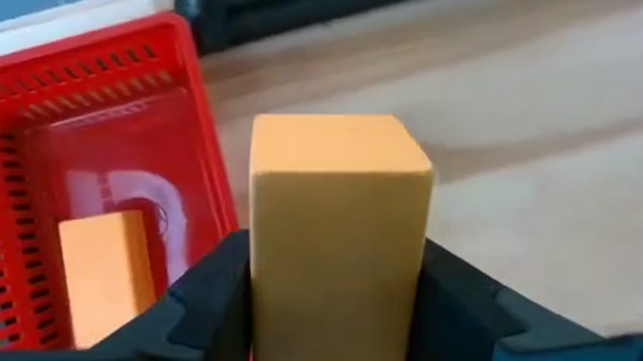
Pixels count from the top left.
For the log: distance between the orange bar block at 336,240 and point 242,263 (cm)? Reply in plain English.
The estimated distance from point 242,263 to the orange bar block at 336,240 is 1.9 centimeters.
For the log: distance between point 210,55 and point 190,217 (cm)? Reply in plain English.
The estimated distance from point 190,217 to point 210,55 is 8.3 centimeters.
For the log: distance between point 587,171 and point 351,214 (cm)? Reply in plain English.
The estimated distance from point 351,214 to point 587,171 is 21.2 centimeters.
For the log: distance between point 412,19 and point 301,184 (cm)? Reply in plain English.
The estimated distance from point 301,184 to point 412,19 is 19.6 centimeters.
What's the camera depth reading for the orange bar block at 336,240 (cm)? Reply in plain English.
Seen from the camera, the orange bar block at 336,240 lies at a depth of 8.0 centimeters.
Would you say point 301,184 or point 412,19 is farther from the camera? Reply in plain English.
Of point 301,184 and point 412,19, the more remote from the camera is point 412,19.
